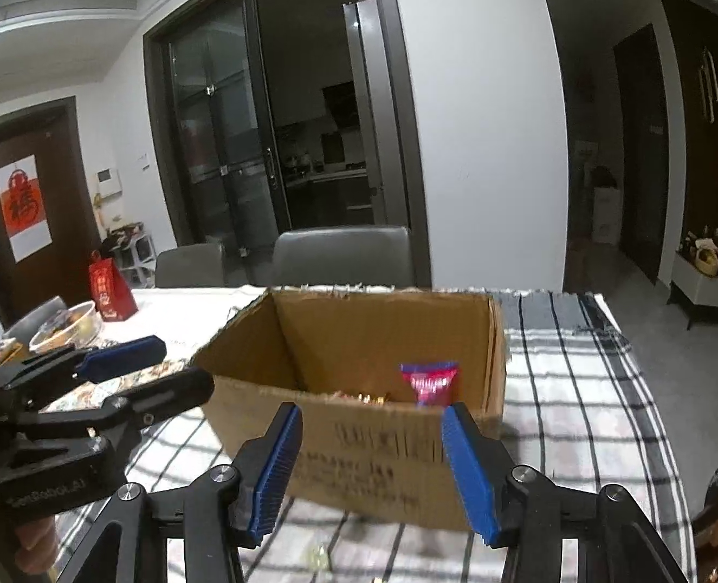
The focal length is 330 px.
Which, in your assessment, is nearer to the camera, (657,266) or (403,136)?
(403,136)

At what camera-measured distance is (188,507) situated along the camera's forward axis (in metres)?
0.058

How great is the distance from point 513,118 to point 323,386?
118.9cm

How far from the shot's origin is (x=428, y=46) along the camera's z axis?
102.1 centimetres

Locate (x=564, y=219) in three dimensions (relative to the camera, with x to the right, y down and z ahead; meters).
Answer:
(0.815, -0.305, 1.133)

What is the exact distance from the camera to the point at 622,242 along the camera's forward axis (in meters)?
2.501

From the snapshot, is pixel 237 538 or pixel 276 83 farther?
pixel 276 83

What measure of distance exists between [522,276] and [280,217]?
121.2 centimetres

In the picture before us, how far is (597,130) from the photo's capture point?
240.0 centimetres

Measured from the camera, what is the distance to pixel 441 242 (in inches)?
54.12

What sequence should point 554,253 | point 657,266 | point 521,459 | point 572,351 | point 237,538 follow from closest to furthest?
point 237,538 < point 521,459 < point 572,351 < point 554,253 < point 657,266

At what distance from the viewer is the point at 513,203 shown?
1189mm

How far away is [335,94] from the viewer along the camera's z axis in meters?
3.209

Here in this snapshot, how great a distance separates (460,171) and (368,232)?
0.694m

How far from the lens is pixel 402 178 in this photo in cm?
140.5

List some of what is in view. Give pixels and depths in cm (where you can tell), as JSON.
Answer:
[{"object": "pink snack packet", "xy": [431, 380], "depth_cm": 31.1}, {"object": "bowl", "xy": [66, 325]}, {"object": "red gift bag", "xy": [109, 285], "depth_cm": 75.5}]

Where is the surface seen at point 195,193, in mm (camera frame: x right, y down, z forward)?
(-1023, -629, 1857)

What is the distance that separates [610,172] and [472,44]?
2552 millimetres
